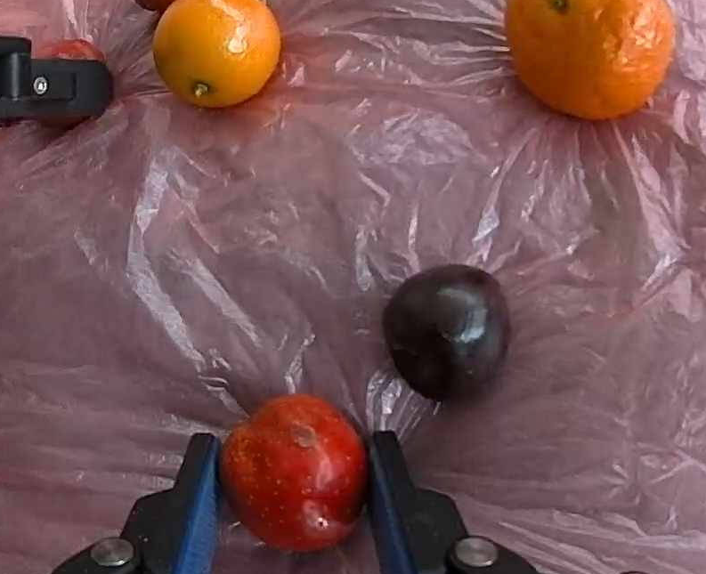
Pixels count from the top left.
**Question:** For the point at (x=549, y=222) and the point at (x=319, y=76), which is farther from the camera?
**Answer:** The point at (x=319, y=76)

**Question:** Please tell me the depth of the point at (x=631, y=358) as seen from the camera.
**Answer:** 105 mm

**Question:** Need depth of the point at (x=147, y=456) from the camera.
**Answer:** 113 mm

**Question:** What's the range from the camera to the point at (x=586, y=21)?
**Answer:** 108 mm

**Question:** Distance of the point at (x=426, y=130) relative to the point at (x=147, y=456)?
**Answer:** 104 mm

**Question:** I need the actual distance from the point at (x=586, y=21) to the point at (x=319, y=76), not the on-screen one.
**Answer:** 76 mm

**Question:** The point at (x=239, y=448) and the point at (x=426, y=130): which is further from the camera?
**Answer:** The point at (x=426, y=130)

